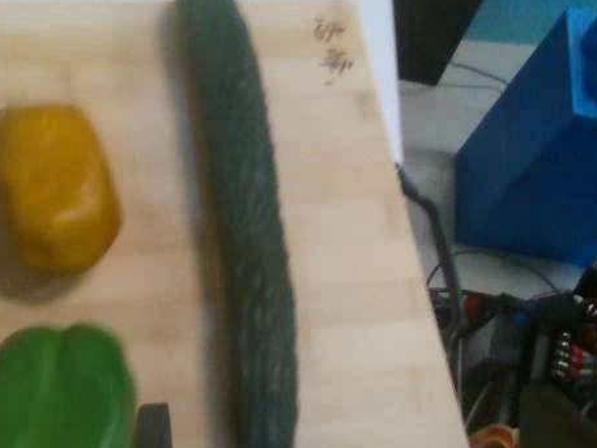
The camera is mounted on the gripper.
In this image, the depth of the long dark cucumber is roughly 385 mm.
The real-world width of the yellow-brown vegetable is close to 54 mm.
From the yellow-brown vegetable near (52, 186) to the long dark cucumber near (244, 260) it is 99 mm.
